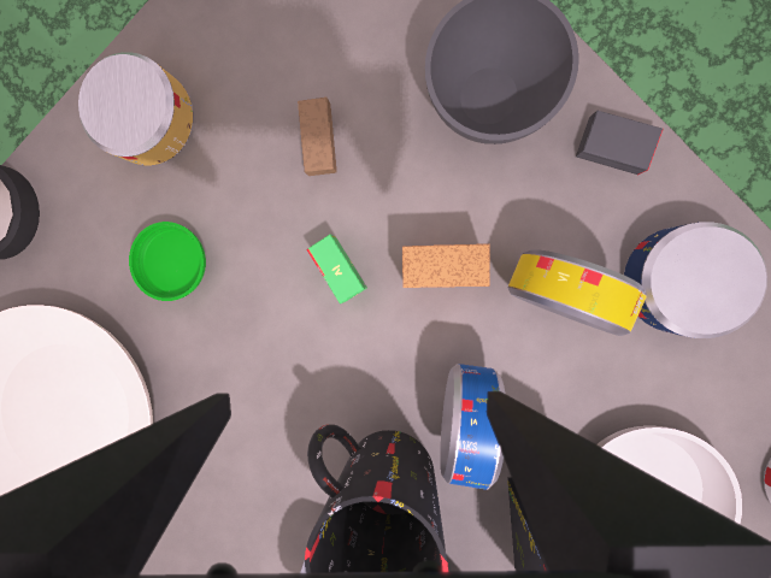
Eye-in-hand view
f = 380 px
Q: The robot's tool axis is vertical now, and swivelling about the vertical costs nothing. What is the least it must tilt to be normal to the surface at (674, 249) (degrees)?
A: 0°
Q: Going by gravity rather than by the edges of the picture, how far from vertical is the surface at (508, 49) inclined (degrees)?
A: 40°
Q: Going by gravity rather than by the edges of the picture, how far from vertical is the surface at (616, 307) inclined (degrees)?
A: 71°
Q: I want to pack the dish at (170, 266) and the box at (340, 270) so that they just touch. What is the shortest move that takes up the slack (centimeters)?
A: 9.5 centimetres
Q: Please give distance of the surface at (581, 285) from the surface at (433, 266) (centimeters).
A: 9.8 centimetres
